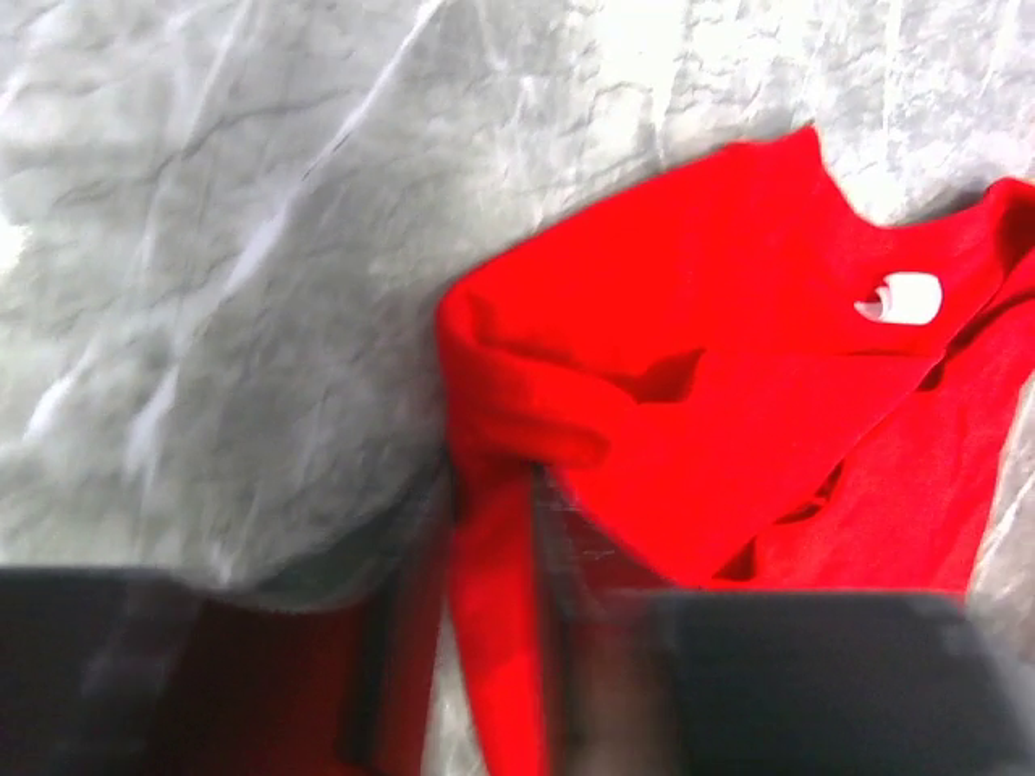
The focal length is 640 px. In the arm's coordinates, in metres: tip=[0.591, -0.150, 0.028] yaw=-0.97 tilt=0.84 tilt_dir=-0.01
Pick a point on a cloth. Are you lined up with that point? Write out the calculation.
Cloth: pixel (673, 351)
Spot straight below the gripper: (490, 467)
Gap right in the image ≈ 0.058 m
Gap up in the image ≈ 0.023 m
Image right, in the arm's axes = (cos(yaw), sin(yaw)) = (cos(-0.97), sin(-0.97)) = (0.565, -0.825)
Image up, in the arm's axes = (-sin(yaw), cos(yaw)) = (0.825, 0.565)
Move = gap right · image right + gap up · image up = 0.058 · (0.565, -0.825) + 0.023 · (0.825, 0.565) = (0.052, -0.035) m
Target = tip + move = (0.591, -0.150) + (0.052, -0.035) = (0.643, -0.185) m
Distance to move = √(0.052² + (-0.035)²) = 0.063 m
Lined up (within 0.02 m)? 0.063 ≥ 0.02, so no
